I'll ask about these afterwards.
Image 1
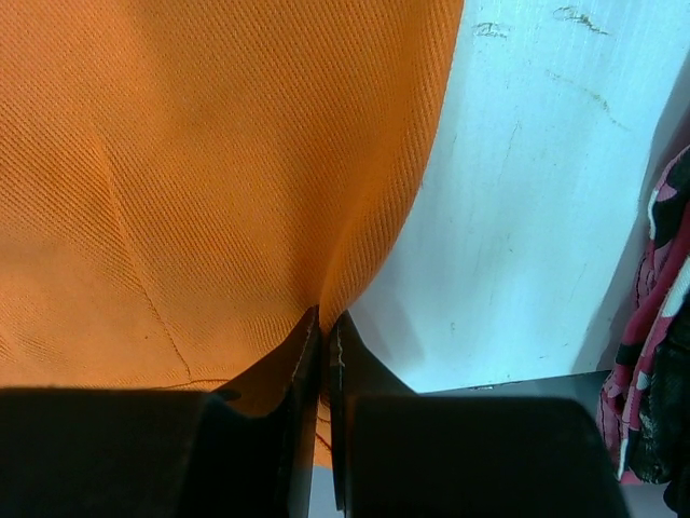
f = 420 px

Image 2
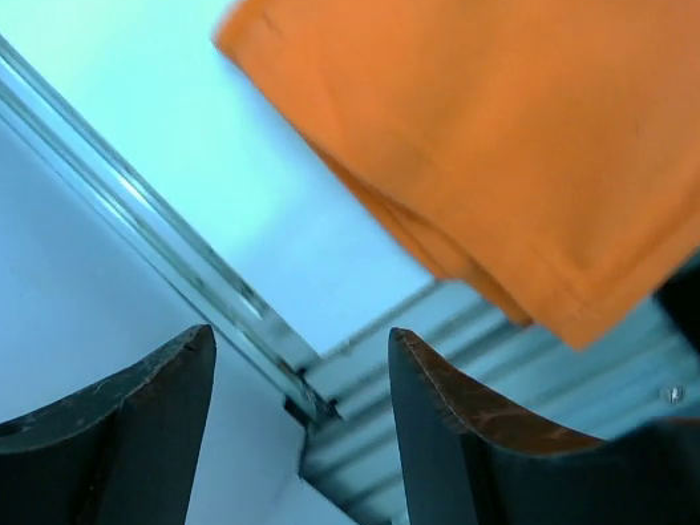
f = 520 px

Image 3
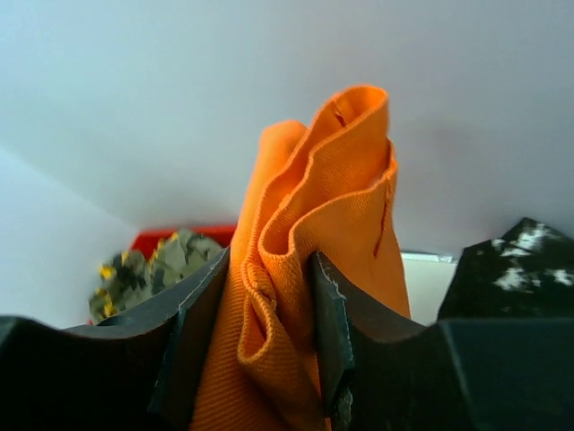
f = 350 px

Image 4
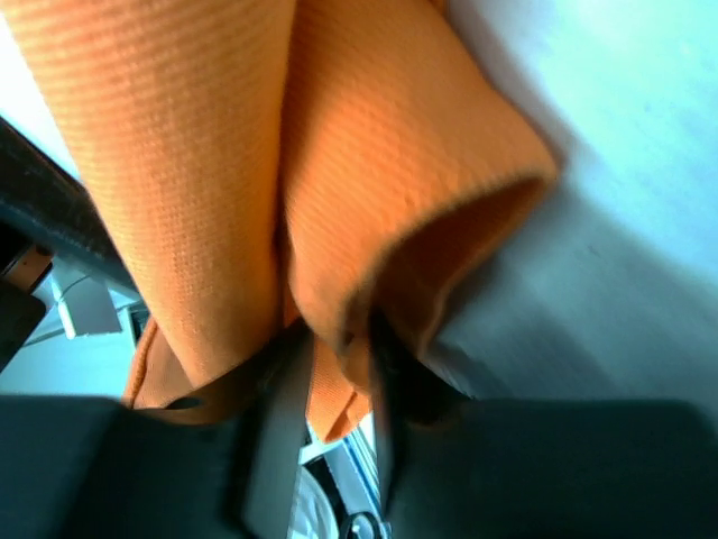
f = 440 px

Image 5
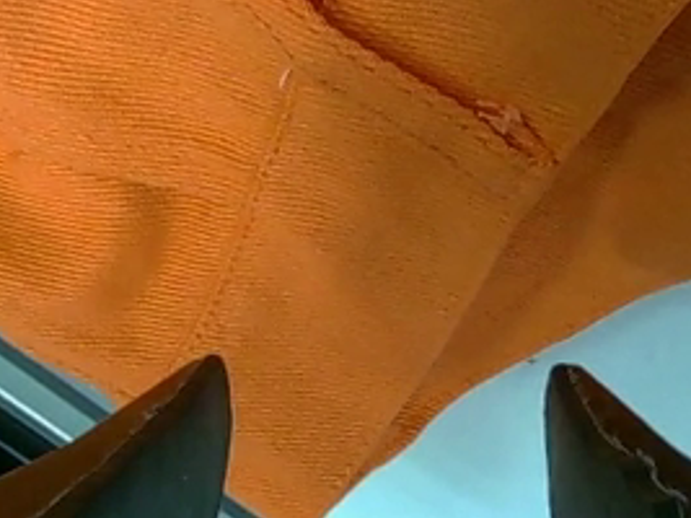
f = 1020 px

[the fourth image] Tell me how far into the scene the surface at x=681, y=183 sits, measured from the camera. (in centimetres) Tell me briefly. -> About 4.4 centimetres.
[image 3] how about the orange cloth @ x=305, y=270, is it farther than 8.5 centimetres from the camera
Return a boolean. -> true
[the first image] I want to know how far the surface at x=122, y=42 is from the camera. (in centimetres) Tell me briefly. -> Somewhere near 9.9 centimetres.
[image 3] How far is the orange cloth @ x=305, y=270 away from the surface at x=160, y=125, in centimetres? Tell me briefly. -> Best guess: 38.7 centimetres.
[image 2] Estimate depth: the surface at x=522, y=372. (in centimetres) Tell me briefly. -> That's 28.6 centimetres.
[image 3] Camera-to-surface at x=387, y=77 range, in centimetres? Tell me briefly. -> It's about 26.0 centimetres away.
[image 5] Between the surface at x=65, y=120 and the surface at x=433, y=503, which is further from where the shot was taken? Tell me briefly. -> The surface at x=433, y=503, by depth.
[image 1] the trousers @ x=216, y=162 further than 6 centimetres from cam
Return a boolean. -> true
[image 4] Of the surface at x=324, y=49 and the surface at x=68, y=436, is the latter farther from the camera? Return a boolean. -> false
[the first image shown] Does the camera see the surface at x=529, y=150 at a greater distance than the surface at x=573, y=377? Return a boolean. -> false
